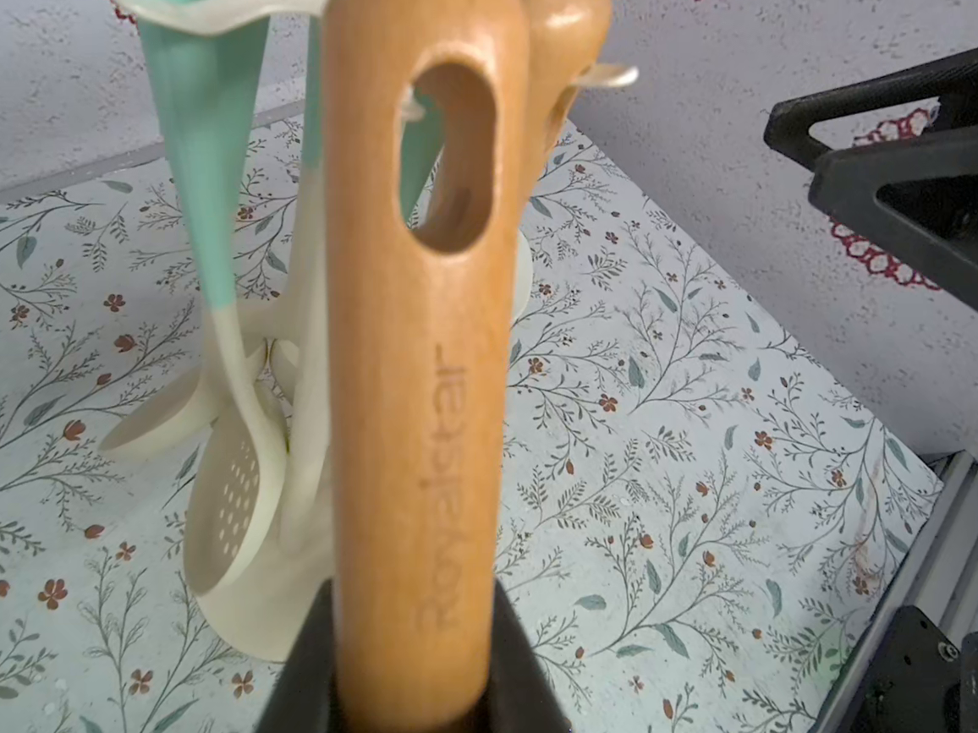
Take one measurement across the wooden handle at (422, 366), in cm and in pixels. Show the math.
Actual size ~ 1.7 cm
Opposite edges: (330, 367), (505, 366)
Size in the image = sqrt((505 - 330)**2 + (367 - 366)**2) = 175 px
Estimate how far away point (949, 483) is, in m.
0.58
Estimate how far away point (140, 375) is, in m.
0.46
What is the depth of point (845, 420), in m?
0.59
